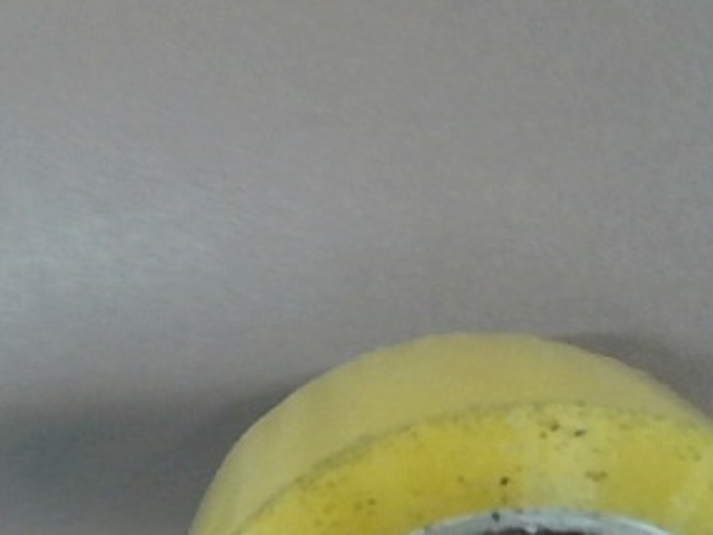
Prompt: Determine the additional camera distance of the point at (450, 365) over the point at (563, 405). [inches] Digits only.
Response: 0.9

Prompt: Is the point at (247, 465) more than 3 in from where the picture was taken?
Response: yep

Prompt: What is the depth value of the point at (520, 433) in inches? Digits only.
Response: 5.0

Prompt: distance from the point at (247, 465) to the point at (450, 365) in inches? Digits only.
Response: 1.4

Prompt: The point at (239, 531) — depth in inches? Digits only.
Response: 5.0

